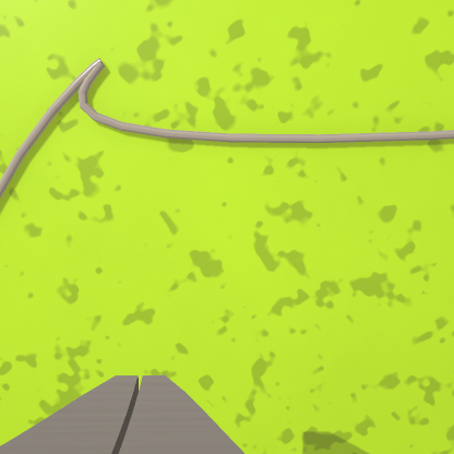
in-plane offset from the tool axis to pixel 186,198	1 cm to the right; 4 cm up
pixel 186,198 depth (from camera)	16 cm
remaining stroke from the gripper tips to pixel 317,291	8 cm
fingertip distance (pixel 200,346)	8 cm
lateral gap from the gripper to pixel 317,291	6 cm to the right
